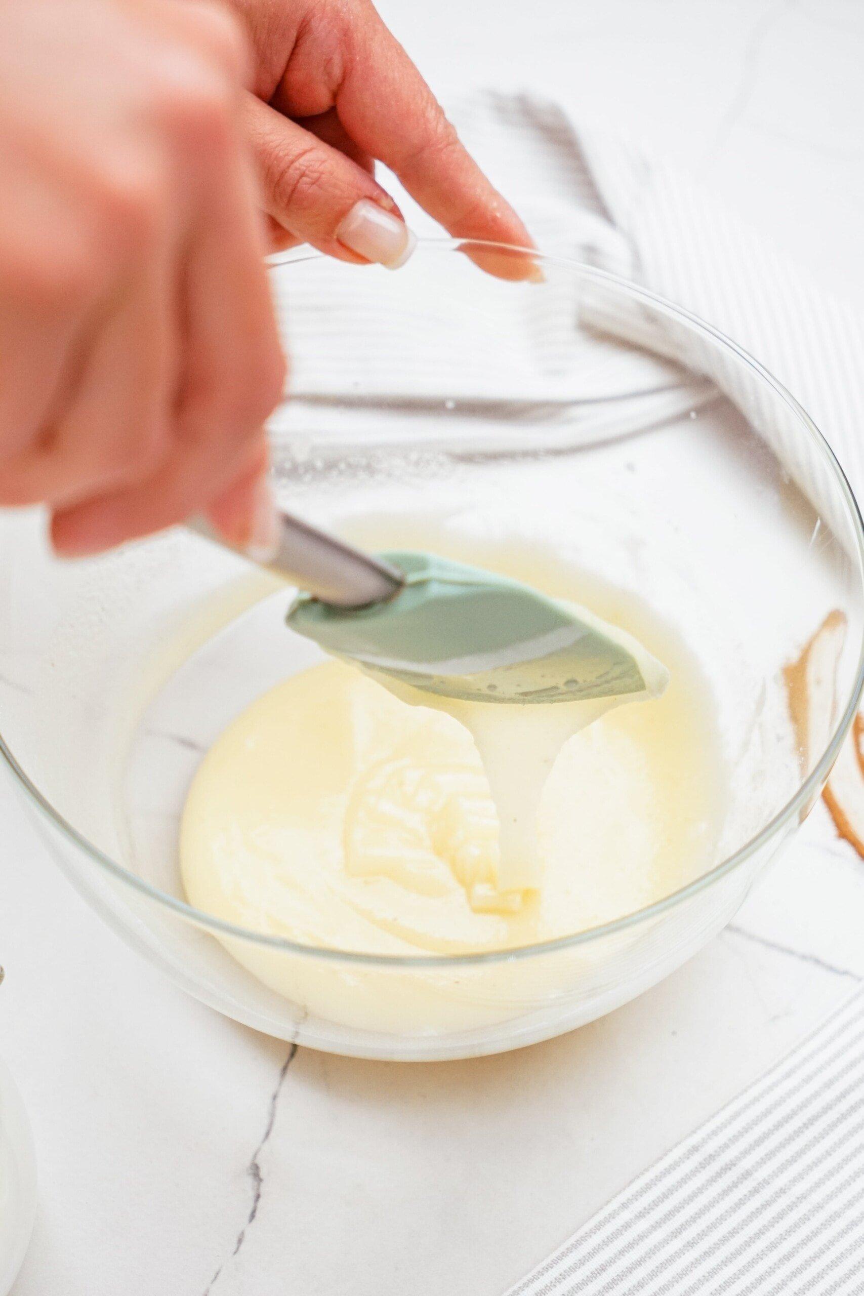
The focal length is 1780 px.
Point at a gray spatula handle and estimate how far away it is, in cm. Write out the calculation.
Location: (321, 563)
Endpoints: (195, 519), (397, 591)
Size in pixels = √((397 − 195)² + (591 − 519)²) = 214 px
Physical size ≈ 5.3 cm
Depth = focal length × physical size ÷ size in pixels = 1780 × 5.3 ÷ 214 = 44.1 cm
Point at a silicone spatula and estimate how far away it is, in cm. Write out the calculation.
Location: (452, 623)
Endpoints: (211, 538), (662, 682)
Size in pixels = √((662 − 211)² + (682 − 538)²) = 473 px
Physical size ≈ 12.7 cm
Depth = focal length × physical size ÷ size in pixels = 1780 × 12.7 ÷ 473 = 47.8 cm
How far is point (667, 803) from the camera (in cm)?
57.8
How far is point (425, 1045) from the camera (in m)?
0.497
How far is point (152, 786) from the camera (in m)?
0.593
